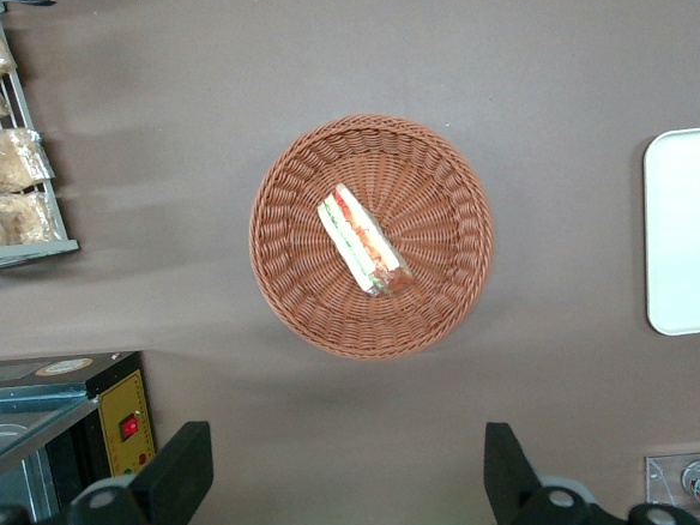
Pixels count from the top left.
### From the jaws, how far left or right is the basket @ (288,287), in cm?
left by 11.2 cm

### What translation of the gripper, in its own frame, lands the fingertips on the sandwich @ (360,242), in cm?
left by 1.6 cm, then up by 3.5 cm, then forward by 36.7 cm

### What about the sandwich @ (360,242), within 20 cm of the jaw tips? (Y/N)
N

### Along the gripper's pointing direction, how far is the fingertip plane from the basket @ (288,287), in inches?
approx. 17.1 in

